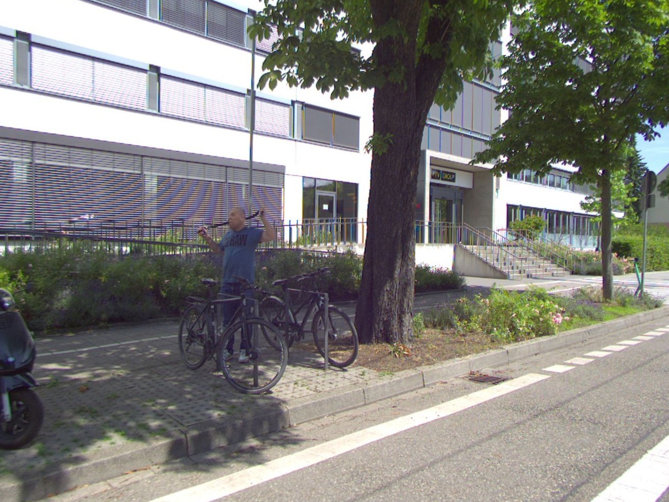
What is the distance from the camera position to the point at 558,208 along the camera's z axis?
3945 centimetres

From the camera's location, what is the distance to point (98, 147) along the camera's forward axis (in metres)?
15.4

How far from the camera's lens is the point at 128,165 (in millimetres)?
16187

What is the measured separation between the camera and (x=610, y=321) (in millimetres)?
10281

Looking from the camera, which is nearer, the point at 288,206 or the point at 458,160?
the point at 288,206

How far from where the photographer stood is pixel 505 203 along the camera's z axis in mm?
34008

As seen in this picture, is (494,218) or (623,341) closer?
(623,341)

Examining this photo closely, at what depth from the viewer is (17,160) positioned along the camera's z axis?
549 inches

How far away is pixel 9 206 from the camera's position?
13827 mm

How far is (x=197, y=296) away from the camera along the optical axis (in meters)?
5.76

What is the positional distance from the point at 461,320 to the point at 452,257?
13.5 metres

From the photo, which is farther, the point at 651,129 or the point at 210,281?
the point at 651,129

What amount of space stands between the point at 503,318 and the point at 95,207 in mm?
13616

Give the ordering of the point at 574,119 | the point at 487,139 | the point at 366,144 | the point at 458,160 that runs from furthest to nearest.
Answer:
the point at 458,160, the point at 487,139, the point at 574,119, the point at 366,144

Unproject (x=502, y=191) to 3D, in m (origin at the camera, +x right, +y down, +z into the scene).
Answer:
(10.81, -3.71, 33.75)

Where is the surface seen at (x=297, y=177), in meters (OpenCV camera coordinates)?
(-1.61, -3.04, 21.43)

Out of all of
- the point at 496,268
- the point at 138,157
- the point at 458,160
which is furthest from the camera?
the point at 458,160

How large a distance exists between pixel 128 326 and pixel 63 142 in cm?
912

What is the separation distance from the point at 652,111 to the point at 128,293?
11.9 metres

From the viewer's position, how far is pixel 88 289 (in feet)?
27.2

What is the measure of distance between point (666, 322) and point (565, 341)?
13.0 ft

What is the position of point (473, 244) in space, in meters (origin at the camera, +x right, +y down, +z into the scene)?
(7.01, -0.33, 26.27)

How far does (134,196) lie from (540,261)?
1839 centimetres
